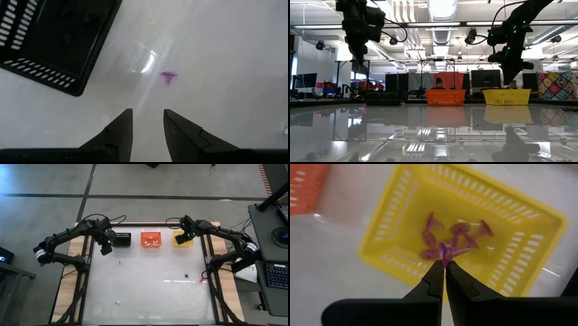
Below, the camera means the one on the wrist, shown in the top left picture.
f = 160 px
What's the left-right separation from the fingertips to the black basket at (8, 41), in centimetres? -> left by 16.1 cm
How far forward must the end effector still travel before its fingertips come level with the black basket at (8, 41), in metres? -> around 0.095 m
